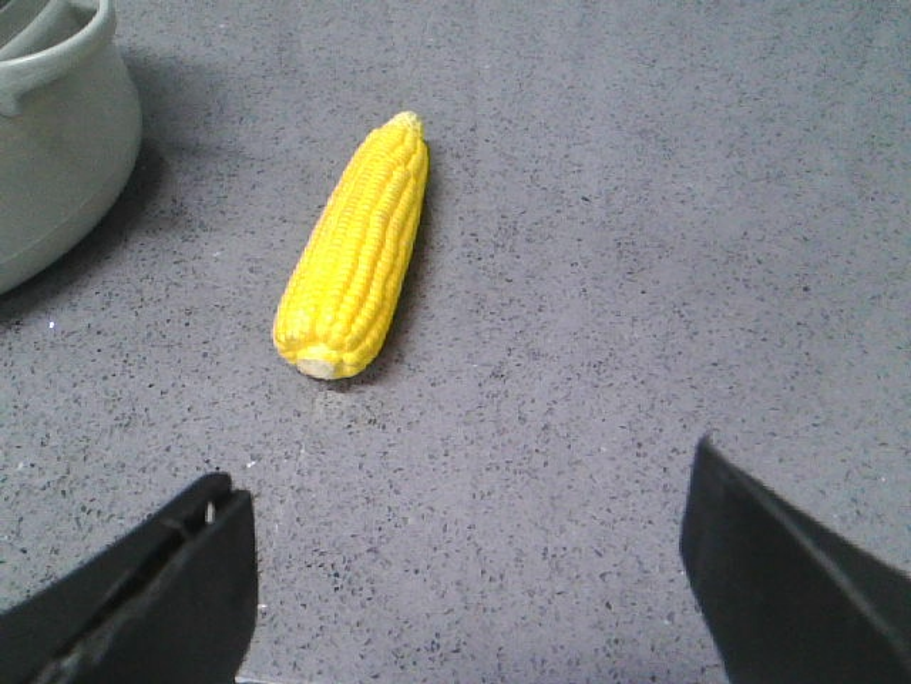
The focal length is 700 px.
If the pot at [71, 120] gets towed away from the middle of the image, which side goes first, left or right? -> left
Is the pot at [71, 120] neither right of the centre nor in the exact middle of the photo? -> yes
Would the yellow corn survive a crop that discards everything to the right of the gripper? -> yes
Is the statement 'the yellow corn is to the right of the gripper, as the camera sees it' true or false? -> false
